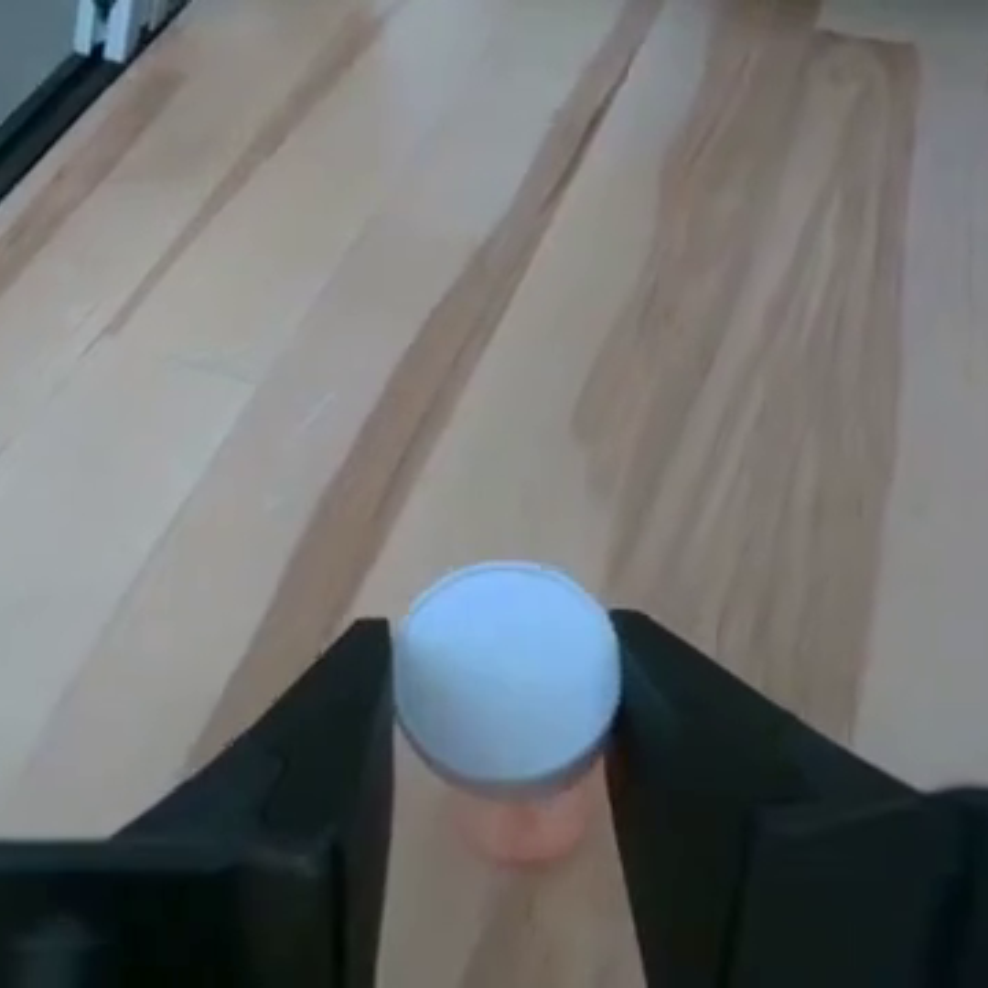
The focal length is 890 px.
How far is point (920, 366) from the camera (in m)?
0.19
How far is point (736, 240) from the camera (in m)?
0.21
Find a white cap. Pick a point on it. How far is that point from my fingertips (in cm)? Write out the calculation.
Where the fingertips would meet: at (455, 650), depth ≈ 10.9 cm
White cap: at (509, 649), depth ≈ 9.9 cm
Ahead = object depth - fingertip depth = 9.9 - 10.9 = -1.0 cm
Right of the fingertips ≈ 0.5 cm
Down from the fingertips ≈ -0.2 cm
Distance = √(ahead² + right² + down²) = √((-1.0)² + 0.5² + (-0.2)²) = 1.1 cm
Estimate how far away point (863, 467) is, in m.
0.18
